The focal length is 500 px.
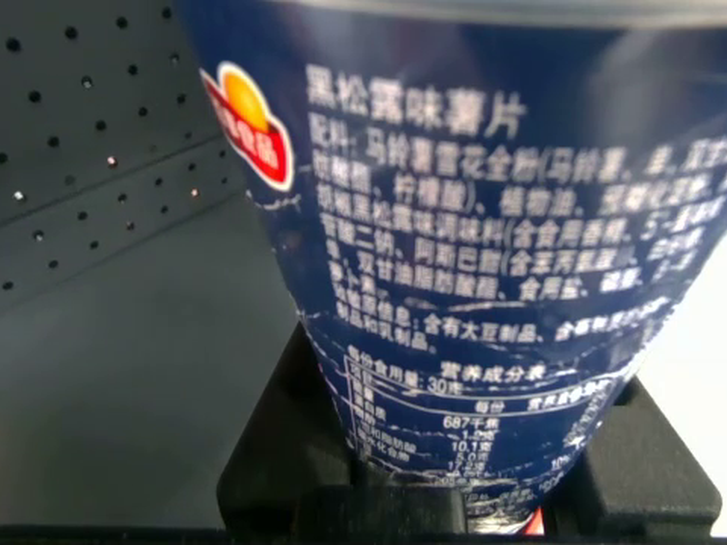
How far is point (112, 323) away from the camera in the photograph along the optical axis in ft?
0.943

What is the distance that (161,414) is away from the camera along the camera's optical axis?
25.7cm

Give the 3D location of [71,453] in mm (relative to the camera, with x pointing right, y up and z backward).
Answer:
(-134, -84, -237)

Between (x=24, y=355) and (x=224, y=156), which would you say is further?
(x=224, y=156)

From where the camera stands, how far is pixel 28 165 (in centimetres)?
25.4

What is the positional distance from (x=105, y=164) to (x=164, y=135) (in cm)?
3.9

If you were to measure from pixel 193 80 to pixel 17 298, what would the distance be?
0.511ft

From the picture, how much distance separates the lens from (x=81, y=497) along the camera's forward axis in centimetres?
22.6

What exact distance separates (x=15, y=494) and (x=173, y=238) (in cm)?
16.9

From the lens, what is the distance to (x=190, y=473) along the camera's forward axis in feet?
0.789

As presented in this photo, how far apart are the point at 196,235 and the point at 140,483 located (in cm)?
16.6

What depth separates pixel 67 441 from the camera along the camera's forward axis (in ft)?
0.789

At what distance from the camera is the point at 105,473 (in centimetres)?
23.4

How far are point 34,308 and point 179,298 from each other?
74 millimetres

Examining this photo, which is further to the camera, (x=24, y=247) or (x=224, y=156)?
(x=224, y=156)

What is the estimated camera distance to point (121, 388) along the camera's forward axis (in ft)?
0.862

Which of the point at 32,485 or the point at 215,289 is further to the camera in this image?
the point at 215,289

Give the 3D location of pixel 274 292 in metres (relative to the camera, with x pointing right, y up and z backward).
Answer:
(-0.056, -0.013, -0.325)

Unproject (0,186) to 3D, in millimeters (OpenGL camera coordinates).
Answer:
(-173, 41, -249)

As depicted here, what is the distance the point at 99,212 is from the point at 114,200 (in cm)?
1.1

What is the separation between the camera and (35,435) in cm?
24.0
